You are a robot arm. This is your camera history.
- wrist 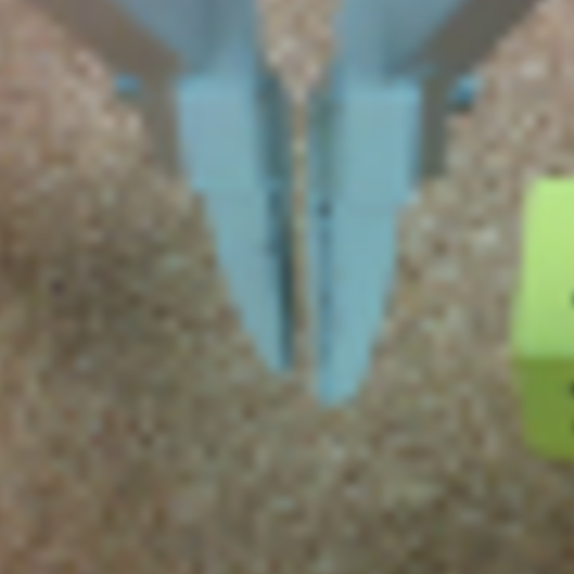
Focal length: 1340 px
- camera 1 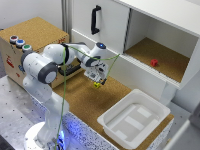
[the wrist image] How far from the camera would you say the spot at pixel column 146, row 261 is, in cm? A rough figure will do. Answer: Around 27 cm.
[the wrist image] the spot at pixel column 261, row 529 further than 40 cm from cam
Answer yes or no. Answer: No.
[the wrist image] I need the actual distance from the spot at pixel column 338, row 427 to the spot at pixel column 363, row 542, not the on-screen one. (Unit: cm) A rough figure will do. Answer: Around 2 cm.
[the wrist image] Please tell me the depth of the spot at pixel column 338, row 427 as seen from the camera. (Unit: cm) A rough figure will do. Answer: Around 24 cm.
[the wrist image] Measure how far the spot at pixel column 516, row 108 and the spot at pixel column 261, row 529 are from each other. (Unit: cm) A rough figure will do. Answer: Around 10 cm.
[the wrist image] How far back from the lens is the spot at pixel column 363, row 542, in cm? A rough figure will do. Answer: Around 23 cm.
